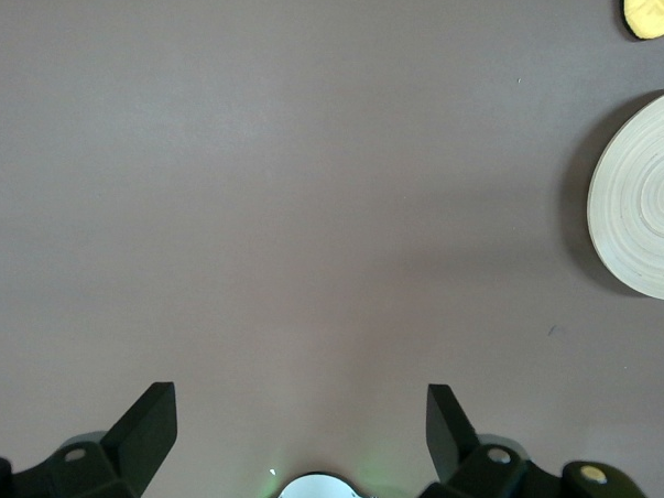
I'd like the distance from the camera to the spot at pixel [154, 203].
[A] 633 mm
[B] 158 mm
[C] 1269 mm
[D] 316 mm
[A]
What is the depth value of the spot at pixel [63, 391]?
[A] 495 mm
[B] 345 mm
[C] 711 mm
[C]
Give the depth of the spot at pixel [328, 335] relative to the camera.
[A] 677 mm
[B] 1333 mm
[A]
